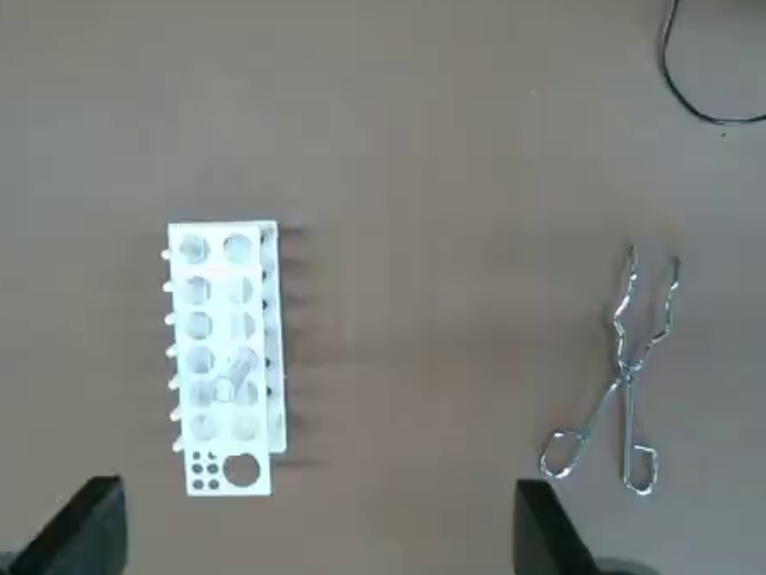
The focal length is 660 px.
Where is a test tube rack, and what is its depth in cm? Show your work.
Location: (226, 357)
Edge pixels: (220, 223), (230, 496)
Apparent size = √((230 - 220)² + (496 - 223)²) = 273 px
True size ≈ 22.4 cm
Depth = focal length · true size / apparent size = 660 · 22.4 / 273 = 54.2 cm
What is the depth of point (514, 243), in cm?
60.7
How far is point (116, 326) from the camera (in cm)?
62.7
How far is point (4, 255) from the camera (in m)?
0.62
